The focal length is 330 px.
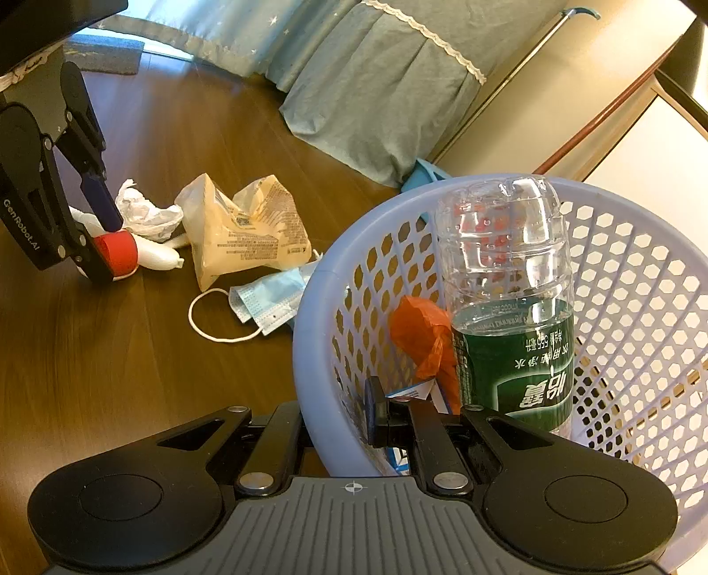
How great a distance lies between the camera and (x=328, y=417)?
92 millimetres

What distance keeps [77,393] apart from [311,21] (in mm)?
970

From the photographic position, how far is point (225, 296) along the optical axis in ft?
0.88

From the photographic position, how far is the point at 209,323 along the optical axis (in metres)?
0.24

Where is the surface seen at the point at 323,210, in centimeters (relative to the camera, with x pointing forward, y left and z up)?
(47.5, 3.5, 14.2)

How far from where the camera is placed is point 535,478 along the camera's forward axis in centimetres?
5.3

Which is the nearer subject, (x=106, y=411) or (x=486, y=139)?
(x=106, y=411)

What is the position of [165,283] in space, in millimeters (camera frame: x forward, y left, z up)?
(238, 143, 20)

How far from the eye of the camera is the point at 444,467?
0.06 metres

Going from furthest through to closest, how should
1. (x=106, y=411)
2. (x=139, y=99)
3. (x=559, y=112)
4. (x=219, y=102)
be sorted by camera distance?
(x=559, y=112) → (x=219, y=102) → (x=139, y=99) → (x=106, y=411)

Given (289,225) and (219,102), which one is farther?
(219,102)

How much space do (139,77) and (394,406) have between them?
753mm

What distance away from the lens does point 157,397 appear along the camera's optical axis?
18.0cm

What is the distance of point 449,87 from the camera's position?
1.929ft

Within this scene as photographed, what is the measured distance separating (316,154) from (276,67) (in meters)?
0.40

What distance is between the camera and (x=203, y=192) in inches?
9.35

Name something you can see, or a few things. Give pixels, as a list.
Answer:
- lilac mesh basket [309,335]
- green label [508,309]
- orange wrapper [421,340]

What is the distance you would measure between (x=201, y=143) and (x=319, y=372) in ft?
1.47
